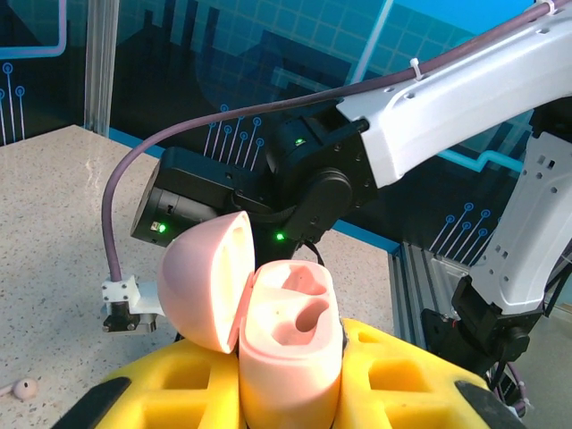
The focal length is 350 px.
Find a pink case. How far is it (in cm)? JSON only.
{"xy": [281, 308], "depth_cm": 7.5}
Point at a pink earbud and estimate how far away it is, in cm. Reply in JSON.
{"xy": [24, 389], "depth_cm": 29.1}
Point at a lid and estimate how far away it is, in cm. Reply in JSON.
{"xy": [207, 265], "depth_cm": 6.4}
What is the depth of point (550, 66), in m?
0.229
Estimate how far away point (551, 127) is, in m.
0.310
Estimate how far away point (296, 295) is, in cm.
7.8
